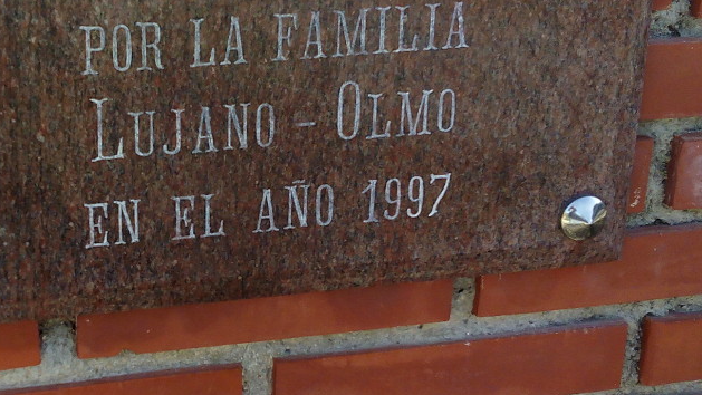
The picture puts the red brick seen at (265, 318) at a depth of 94.1 cm.
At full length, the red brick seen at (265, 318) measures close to 25.3 cm.
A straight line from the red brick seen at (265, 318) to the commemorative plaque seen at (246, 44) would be 20.6 cm long.
